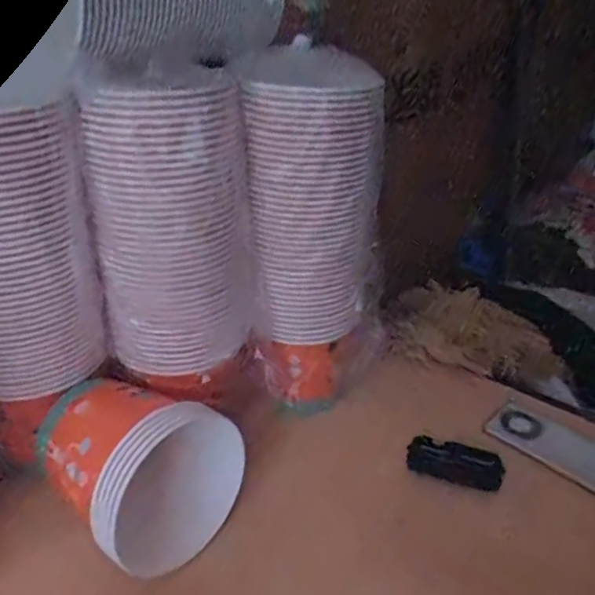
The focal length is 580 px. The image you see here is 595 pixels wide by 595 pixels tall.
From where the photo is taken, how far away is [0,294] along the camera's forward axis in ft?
1.871

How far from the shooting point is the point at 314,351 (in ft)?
2.319

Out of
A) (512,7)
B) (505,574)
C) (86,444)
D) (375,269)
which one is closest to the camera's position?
(512,7)

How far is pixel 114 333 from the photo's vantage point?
2.045 feet

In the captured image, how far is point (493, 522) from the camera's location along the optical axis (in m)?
0.798

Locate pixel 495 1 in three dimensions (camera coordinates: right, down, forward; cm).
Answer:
(10.0, -14.9, 28.9)

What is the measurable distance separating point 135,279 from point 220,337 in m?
0.112

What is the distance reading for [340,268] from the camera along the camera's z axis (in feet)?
2.241

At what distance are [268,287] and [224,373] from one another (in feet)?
0.361

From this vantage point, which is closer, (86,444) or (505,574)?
(86,444)

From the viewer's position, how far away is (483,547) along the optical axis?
0.814 m

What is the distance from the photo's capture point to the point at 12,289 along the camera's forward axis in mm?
571

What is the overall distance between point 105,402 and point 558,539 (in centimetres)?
61.8

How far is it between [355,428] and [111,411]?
33.7 cm

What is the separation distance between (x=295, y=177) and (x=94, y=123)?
0.205 m

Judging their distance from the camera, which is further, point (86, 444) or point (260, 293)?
point (260, 293)

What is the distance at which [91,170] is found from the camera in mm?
539

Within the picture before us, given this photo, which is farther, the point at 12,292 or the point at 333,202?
the point at 333,202

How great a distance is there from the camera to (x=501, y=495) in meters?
0.775

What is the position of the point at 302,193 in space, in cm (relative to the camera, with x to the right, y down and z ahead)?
(0.6, -11.2, 62.2)

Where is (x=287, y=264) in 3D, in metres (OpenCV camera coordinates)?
(-0.011, -0.037, 0.657)

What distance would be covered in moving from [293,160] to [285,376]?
267mm

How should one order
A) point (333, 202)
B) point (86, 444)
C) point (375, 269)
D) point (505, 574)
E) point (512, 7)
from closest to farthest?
point (512, 7)
point (86, 444)
point (333, 202)
point (375, 269)
point (505, 574)
